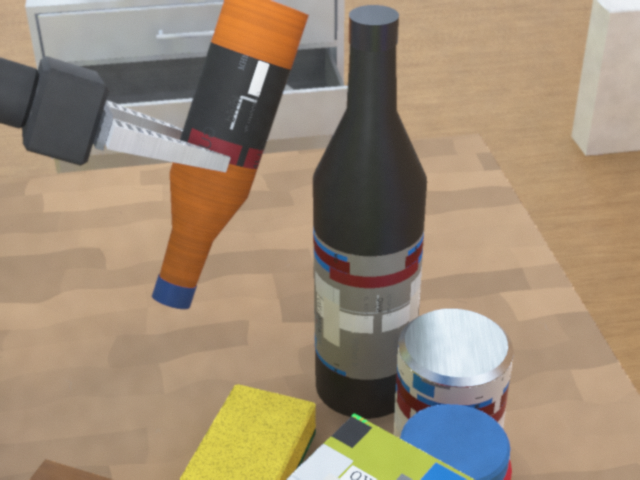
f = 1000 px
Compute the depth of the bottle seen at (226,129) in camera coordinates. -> About 69.0 cm
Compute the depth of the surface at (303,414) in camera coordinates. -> About 69.8 cm
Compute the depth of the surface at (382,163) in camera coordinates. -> About 62.3 cm
